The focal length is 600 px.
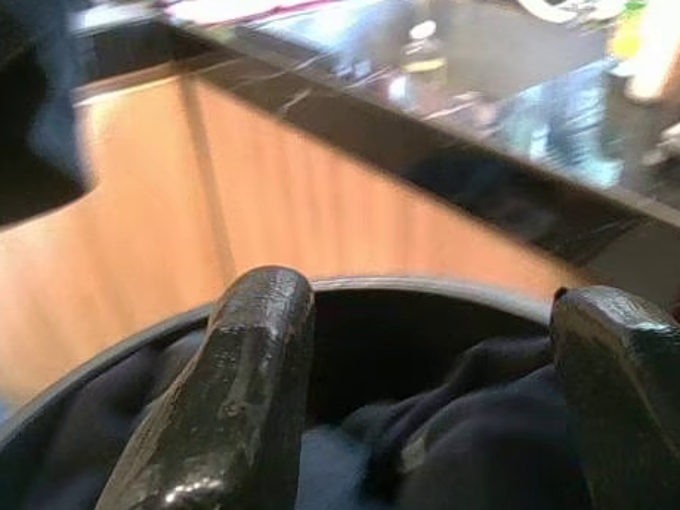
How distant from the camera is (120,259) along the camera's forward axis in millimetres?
1205

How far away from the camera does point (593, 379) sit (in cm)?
8.3

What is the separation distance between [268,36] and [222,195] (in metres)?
0.367

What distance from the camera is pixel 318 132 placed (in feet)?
2.764

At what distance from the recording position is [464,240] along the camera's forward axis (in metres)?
0.694

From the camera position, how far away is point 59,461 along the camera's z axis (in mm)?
249

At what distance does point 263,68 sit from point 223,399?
2.829 ft

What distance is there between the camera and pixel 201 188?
121.9cm

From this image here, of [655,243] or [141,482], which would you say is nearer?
[141,482]

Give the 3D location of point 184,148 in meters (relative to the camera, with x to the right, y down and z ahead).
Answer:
(-0.293, -0.202, 1.156)

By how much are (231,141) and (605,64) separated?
2.011ft

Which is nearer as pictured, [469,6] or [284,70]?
[284,70]

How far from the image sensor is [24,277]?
1.113 m

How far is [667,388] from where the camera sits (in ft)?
0.217

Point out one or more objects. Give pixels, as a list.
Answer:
- dark worktop (495,151)

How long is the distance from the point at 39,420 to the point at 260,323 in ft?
0.712

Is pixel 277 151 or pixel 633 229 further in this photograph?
pixel 277 151

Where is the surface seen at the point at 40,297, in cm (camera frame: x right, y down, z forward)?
(-55.1, 7.9, 115.2)
